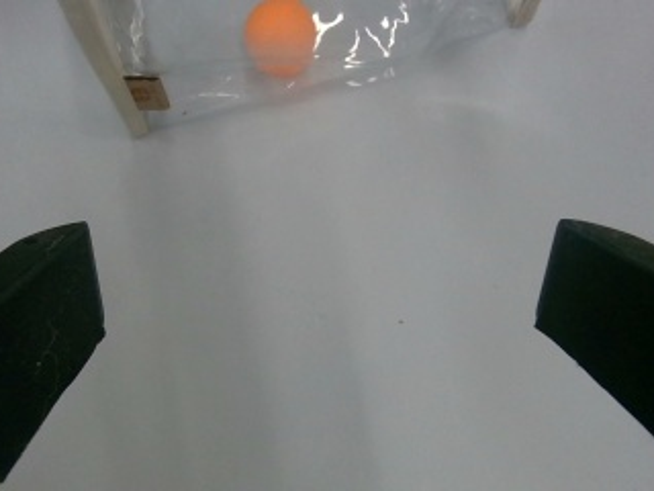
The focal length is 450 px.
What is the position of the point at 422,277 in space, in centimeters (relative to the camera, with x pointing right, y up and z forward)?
(5.5, -1.9, 26.9)

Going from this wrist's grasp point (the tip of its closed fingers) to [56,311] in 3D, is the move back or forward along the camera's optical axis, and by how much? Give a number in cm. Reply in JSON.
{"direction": "back", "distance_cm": 4.4}

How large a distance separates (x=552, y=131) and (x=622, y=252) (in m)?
0.227

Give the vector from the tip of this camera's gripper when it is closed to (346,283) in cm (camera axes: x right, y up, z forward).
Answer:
(1.2, -1.6, 15.4)

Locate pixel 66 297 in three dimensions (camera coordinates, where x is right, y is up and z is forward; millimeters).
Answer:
(-44, -9, 72)

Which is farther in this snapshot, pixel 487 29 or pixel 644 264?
pixel 487 29

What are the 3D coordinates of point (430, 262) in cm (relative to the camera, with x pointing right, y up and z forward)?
(6.0, -1.0, 26.9)

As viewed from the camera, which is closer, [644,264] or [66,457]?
[644,264]

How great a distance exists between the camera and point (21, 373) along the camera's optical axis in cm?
6.0

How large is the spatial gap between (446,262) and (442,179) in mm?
50

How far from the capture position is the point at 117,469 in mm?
255

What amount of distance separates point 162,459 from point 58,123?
0.708 feet

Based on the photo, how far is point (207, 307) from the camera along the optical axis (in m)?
0.262

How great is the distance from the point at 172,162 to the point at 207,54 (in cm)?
7.1

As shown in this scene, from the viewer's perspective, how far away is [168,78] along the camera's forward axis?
0.268 metres

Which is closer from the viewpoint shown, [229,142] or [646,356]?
[646,356]

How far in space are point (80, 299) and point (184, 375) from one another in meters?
0.200

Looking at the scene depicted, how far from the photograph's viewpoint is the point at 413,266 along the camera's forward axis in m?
0.269

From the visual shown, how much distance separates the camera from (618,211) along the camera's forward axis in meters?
0.275

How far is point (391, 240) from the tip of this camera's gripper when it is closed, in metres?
0.161

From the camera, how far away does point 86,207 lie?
262 mm

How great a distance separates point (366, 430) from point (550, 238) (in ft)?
0.513

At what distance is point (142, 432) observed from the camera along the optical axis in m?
0.257

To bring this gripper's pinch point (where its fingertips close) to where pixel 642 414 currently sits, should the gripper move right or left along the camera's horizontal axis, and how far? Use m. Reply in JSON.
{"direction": "right", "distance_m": 0.051}

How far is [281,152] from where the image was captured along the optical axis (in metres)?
0.269
